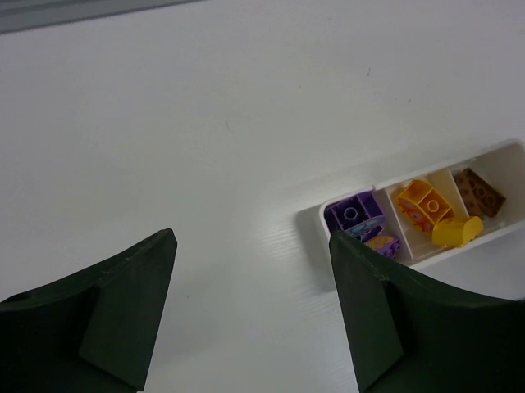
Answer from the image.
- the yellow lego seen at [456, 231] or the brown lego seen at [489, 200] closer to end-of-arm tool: yellow lego
